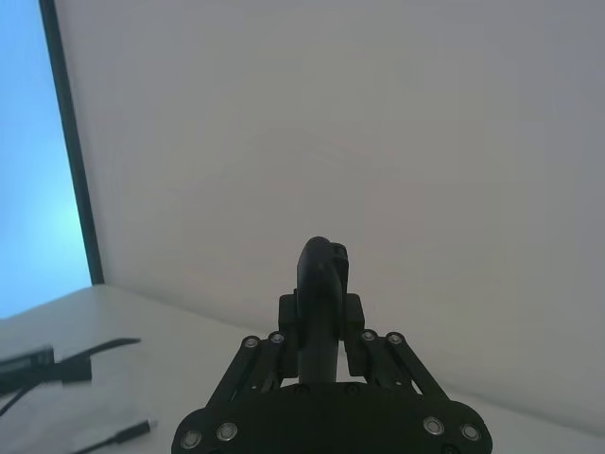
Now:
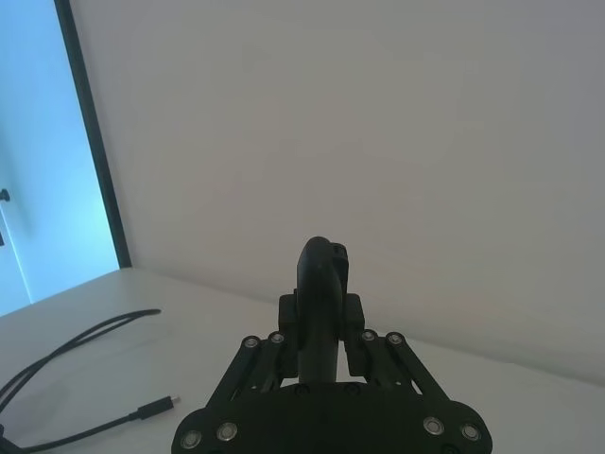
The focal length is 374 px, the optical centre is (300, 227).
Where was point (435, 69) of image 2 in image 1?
[401, 135]
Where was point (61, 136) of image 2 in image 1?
[38, 148]
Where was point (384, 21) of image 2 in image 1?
[359, 88]
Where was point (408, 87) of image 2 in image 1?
[378, 147]
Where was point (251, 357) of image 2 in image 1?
on the gripper
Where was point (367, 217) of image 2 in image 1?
hidden
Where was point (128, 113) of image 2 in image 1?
[111, 135]
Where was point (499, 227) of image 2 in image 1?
[451, 276]
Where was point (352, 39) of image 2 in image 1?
[330, 99]
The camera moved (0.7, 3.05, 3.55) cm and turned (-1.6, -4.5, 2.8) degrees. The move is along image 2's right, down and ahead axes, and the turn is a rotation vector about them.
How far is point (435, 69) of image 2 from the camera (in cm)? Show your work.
In image 1: (401, 135)
Lens distortion: small
Corrected for the turn = (401, 135) rotated by (1.6, 4.5, -2.8) degrees = (429, 116)
Disparity in y = 116 - 69 = 47 px
Pixels from centre = 116 - 227 = -111 px
Depth = (focal length × move down - pixels from centre × move ahead) / disparity = (374 × 3.05 - (-111) × 3.55) / 47 = (1140.7 - (-394.05)) / 47 = 1534.75 / 47 = 32.7 cm
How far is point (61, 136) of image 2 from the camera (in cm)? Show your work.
In image 1: (38, 148)
Lens distortion: small
Corrected for the turn = (38, 148) rotated by (1.6, 4.5, -2.8) degrees = (75, 153)
Disparity in y = 153 - 136 = 17 px
Pixels from centre = 153 - 227 = -74 px
Depth = (focal length × move down - pixels from centre × move ahead) / disparity = (374 × 3.05 - (-74) × 3.55) / 17 = (1140.7 - (-262.7)) / 17 = 1403.4 / 17 = 82.6 cm
